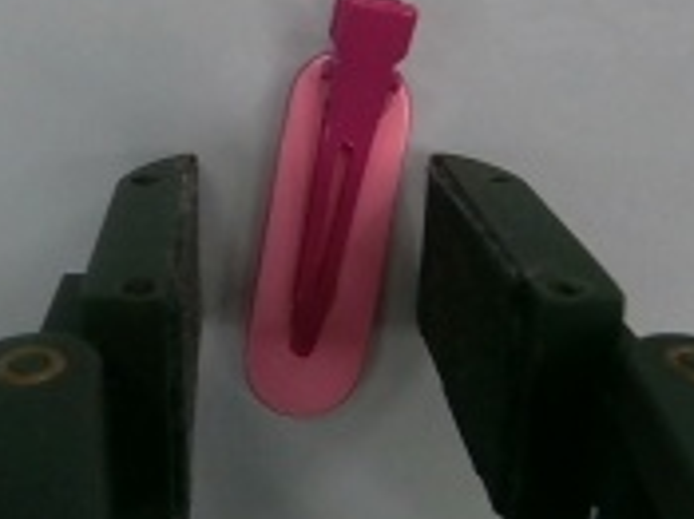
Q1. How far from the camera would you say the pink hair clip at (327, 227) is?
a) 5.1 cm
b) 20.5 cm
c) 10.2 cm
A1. c) 10.2 cm

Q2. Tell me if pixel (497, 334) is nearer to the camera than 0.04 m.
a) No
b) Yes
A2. a) No

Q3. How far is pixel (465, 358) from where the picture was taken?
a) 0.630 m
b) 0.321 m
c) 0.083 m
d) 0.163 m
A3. c) 0.083 m

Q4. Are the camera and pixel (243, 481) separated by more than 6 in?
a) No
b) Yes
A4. a) No

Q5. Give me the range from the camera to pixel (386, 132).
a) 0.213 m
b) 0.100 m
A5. b) 0.100 m

